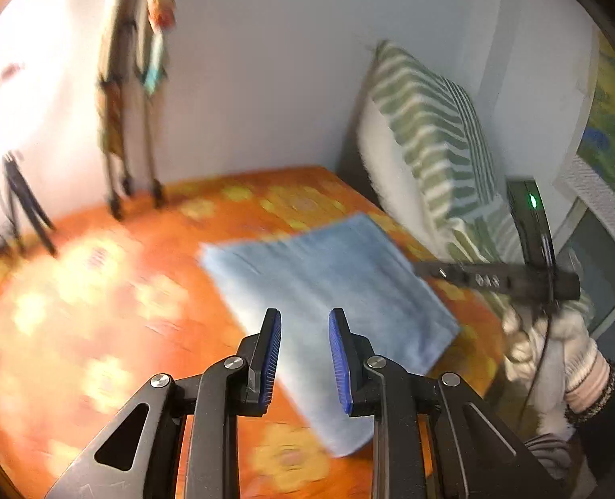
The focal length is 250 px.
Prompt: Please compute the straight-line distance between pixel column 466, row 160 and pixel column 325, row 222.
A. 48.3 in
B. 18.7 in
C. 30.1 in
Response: B

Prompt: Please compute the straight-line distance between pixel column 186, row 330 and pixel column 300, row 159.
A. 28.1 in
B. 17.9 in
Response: B

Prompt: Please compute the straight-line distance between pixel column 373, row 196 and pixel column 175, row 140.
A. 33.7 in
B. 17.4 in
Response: B

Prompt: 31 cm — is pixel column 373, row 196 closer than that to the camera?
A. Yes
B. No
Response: B

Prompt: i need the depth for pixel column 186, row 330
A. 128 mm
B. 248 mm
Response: B

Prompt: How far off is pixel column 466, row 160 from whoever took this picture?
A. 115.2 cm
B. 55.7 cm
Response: B

